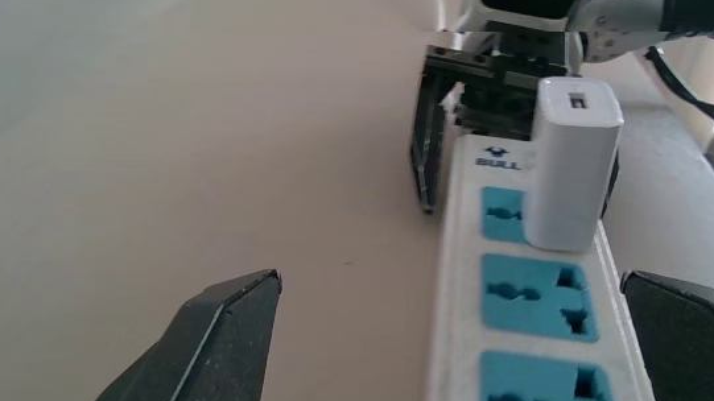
Prompt: Work out how far the charger at [578, 120] is from the camera's viewpoint. Use cm. Leave out the unit.
Response: 14.9

Prompt: Estimate the actual length of the charger at [578, 120]. Use cm. Leave out the unit.
Response: 5.6

Prompt: Please work out how wide the charger at [578, 120] is. Use cm. Leave out the unit.
Response: 2.3

